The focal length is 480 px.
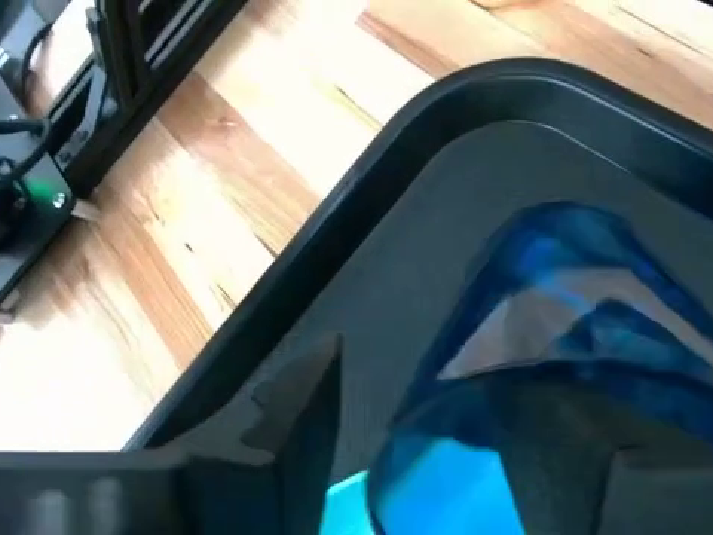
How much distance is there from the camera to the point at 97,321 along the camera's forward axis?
31.6 cm

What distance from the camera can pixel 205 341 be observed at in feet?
0.899

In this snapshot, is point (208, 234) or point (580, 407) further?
point (208, 234)

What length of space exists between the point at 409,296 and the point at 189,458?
19.4 centimetres

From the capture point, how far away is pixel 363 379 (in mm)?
227

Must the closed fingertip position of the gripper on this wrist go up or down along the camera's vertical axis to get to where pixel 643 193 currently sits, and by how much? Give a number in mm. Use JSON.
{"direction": "up", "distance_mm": 50}

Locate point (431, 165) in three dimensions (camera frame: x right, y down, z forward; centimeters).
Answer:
(3.7, -5.0, 23.4)

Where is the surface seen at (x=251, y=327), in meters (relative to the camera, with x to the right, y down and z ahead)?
(-0.054, 0.031, 0.252)

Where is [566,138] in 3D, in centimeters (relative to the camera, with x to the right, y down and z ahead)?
(9.3, -5.7, 20.8)

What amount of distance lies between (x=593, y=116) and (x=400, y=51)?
0.112 metres

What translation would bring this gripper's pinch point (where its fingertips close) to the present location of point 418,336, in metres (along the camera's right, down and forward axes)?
(0.014, 0.012, 0.111)

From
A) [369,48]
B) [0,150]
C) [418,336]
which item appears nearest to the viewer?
[418,336]

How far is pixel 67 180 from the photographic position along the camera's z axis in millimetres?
329

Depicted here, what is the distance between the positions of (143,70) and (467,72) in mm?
216

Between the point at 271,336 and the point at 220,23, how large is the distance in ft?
0.700

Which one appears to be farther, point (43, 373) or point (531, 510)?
point (43, 373)

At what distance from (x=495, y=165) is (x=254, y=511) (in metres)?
0.200

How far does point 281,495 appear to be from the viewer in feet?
0.187

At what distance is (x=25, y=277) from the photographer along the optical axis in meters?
0.357

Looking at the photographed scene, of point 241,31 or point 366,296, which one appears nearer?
point 366,296

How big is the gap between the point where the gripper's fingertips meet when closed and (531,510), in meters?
0.039

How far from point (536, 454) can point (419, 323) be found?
0.145 metres

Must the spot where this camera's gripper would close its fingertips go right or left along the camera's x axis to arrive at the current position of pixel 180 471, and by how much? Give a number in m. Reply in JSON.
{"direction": "left", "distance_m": 0.027}

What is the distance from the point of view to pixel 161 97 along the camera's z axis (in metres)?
0.329

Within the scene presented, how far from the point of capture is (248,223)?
278 mm

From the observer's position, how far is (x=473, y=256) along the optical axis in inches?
8.50

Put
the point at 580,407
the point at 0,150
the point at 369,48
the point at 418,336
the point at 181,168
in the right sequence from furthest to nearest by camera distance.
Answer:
1. the point at 0,150
2. the point at 181,168
3. the point at 369,48
4. the point at 418,336
5. the point at 580,407
